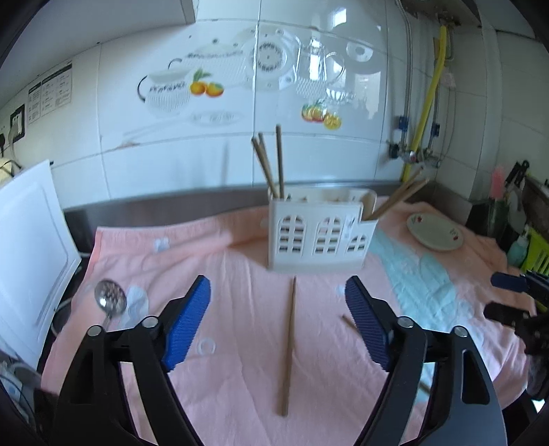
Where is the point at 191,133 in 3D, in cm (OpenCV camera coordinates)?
(-16.0, -17.2, 36.3)

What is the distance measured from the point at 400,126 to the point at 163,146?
1.843 feet

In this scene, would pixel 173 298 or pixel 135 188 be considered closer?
pixel 173 298

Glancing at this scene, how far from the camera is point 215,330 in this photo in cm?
26.6

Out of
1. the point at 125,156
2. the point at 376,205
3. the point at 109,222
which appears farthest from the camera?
the point at 376,205

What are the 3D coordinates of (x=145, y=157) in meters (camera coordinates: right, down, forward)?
(-0.258, -0.130, 0.356)

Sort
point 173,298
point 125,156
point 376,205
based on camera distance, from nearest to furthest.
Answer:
1. point 173,298
2. point 125,156
3. point 376,205

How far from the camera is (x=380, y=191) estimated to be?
52.4 cm

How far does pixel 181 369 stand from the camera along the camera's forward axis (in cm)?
20.4

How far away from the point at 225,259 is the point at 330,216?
0.213 metres

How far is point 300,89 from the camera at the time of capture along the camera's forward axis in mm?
374

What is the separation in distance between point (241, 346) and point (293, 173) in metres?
0.360

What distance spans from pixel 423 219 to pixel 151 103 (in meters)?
0.756

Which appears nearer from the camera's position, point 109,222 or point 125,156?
point 125,156

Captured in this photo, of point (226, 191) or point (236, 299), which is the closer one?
point (236, 299)

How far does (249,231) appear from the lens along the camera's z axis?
445mm

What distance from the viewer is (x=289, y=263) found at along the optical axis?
0.372 m

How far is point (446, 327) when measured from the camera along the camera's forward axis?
9.67 inches

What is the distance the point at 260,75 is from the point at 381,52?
325 mm

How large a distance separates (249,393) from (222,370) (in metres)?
0.045

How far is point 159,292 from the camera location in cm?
30.8

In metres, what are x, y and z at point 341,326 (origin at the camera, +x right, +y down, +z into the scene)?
(0.098, 0.153, 0.279)

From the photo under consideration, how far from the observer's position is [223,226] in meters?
0.423
